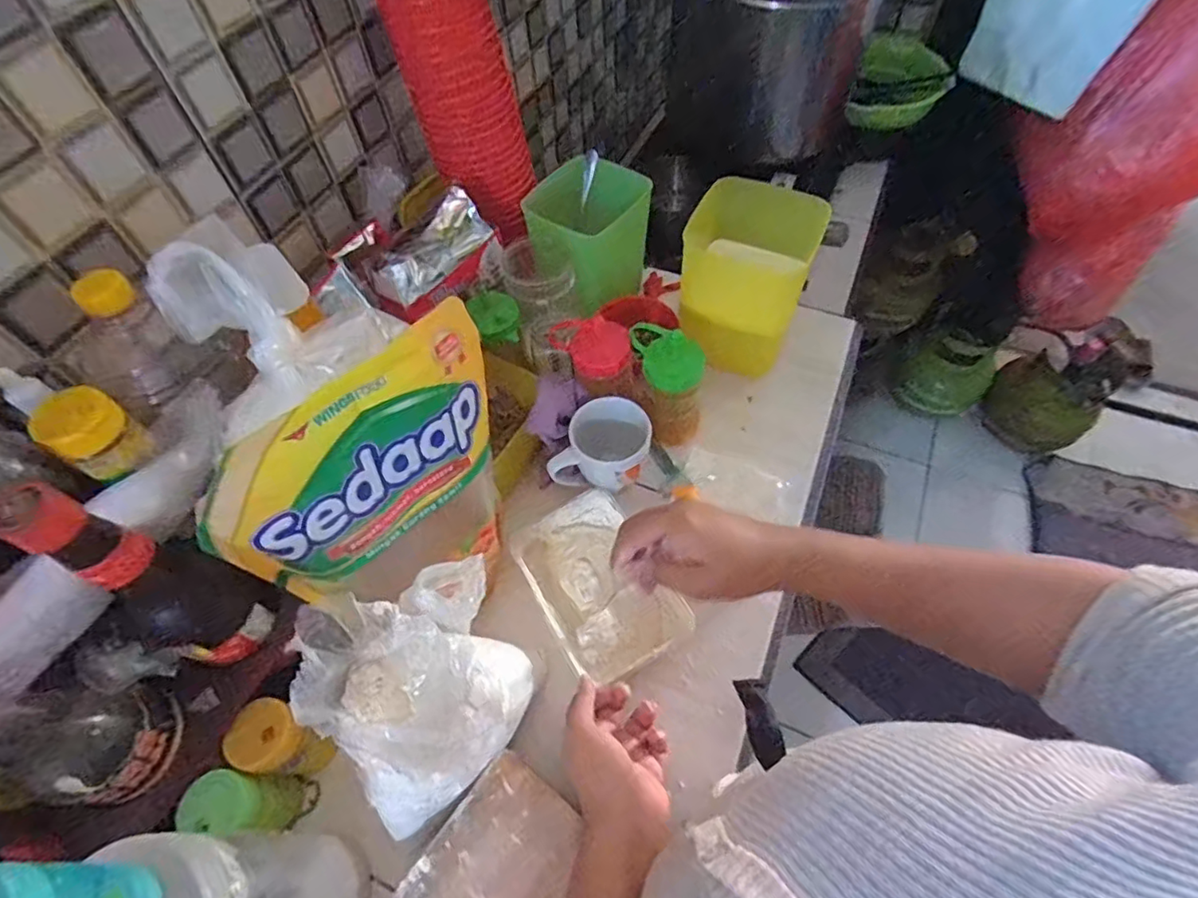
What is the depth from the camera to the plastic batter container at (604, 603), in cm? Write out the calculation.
Edge pixels: (550, 513), (647, 664)
Real span across the line of sight ≈ 17.0 cm
Apparent span = √((647 − 550)² + (664 − 513)²) = 179 px
Focal length ≈ 590 px
Distance = focal length × real span / apparent span = 590 × 17.0 / 179 = 56.0 cm
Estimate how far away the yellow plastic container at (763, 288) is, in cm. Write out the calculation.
Edge pixels: (782, 186), (711, 366)
Real span across the line of sight ≈ 21.6 cm
Apparent span = √((782 − 711)² + (366 − 186)²) = 193 px
Distance = focal length × real span / apparent span = 590 × 21.6 / 193 = 66.0 cm
